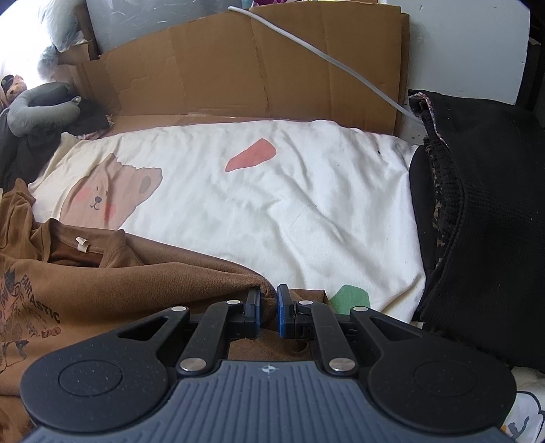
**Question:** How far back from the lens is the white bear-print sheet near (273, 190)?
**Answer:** Approximately 11.4 inches.

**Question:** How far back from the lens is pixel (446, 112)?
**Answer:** Approximately 6.5 inches.

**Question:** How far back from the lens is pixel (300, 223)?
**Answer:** Approximately 10.1 inches.

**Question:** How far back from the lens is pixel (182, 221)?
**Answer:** Approximately 11.0 inches.

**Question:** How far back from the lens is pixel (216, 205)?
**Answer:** Approximately 11.4 inches.

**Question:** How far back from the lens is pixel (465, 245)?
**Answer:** Approximately 4.8 inches.

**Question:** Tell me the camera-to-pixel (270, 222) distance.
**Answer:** Approximately 10.4 inches.

